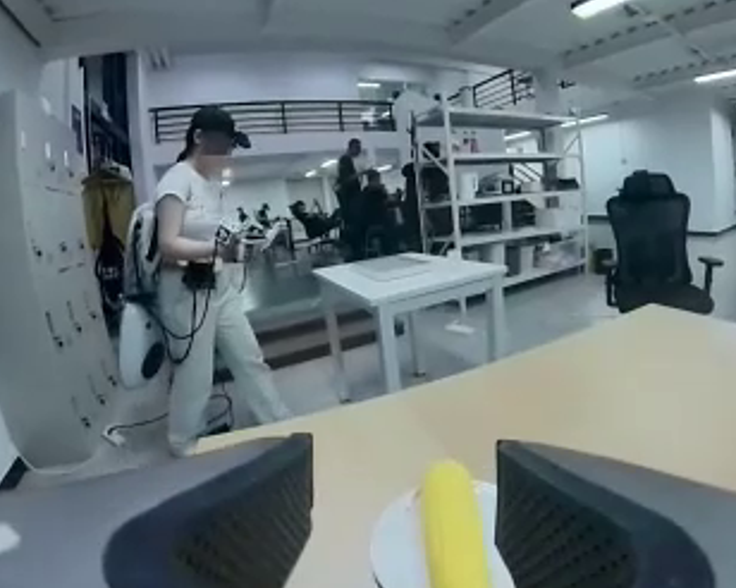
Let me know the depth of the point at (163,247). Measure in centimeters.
131.0

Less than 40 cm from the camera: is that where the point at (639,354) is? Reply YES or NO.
NO

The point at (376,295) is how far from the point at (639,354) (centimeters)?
81.9

